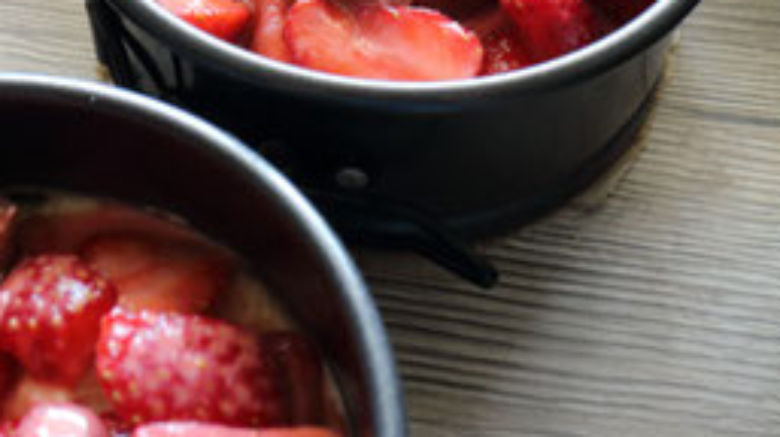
[INFO] farther target (pixel x=681, y=150, the whole small strawberry at pixel x=186, y=371): pixel x=681, y=150
[INFO] pixel x=326, y=125 camera distance: 345 millimeters
[INFO] pixel x=641, y=308 camera distance: 383 millimeters
[INFO] pixel x=326, y=125 to the whole small strawberry at pixel x=186, y=371 dist: 55 millimeters
[INFO] pixel x=468, y=101 z-depth: 337 millimeters
